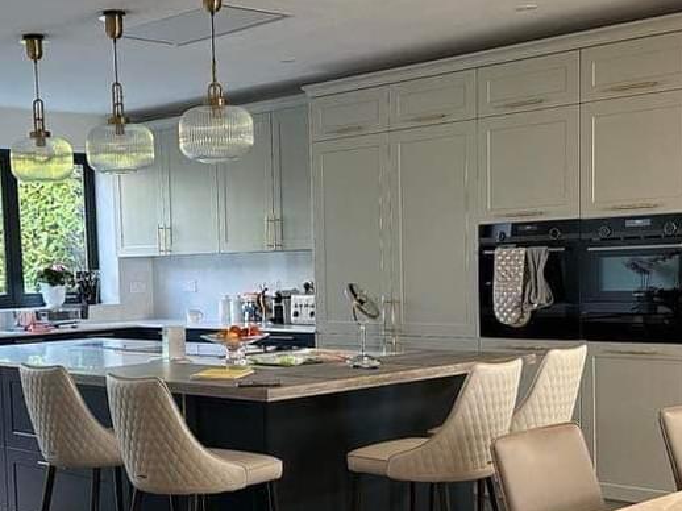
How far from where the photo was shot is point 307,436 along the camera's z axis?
4.21m

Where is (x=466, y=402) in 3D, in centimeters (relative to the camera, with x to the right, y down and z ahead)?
(41, 49, 382)

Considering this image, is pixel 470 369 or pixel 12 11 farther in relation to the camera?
pixel 12 11

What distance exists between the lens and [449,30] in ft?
20.5

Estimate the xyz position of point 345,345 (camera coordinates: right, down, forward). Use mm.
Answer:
(24, 571, 7210)

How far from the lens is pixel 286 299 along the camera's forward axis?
817cm

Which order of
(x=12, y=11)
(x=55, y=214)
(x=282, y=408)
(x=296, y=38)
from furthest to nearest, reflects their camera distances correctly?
(x=55, y=214), (x=296, y=38), (x=12, y=11), (x=282, y=408)

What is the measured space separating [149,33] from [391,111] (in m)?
1.62

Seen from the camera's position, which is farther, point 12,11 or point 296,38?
point 296,38

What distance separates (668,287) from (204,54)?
9.24 ft

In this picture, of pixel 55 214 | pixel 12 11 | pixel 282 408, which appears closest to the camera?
pixel 282 408

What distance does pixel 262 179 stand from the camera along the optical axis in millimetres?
7972

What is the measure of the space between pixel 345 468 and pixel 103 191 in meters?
5.41

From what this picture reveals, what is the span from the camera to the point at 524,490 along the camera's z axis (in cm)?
265

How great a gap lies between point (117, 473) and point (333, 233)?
298 cm

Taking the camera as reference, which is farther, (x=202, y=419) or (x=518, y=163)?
(x=518, y=163)

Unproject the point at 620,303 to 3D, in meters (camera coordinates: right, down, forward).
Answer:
(1.40, 0.25, 5.93)

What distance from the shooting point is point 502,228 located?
6.38 meters

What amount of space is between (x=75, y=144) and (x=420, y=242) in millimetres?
3492

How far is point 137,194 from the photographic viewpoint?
890 centimetres

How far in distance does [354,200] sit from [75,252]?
9.91 feet

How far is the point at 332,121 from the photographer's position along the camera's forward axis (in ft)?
23.5

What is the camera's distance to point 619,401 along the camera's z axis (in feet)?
19.5
